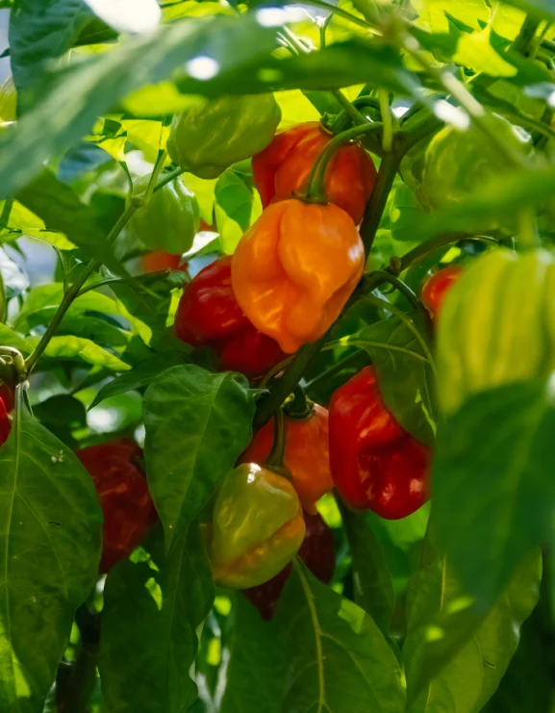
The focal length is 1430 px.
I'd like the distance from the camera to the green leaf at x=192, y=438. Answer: 17 in
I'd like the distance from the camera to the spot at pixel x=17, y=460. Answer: 18 in
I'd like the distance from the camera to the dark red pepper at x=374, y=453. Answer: 20 in
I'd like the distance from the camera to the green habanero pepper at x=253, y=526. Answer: 18 in
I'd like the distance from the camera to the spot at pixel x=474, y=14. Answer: 19 in
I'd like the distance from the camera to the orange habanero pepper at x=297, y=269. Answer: 18 in
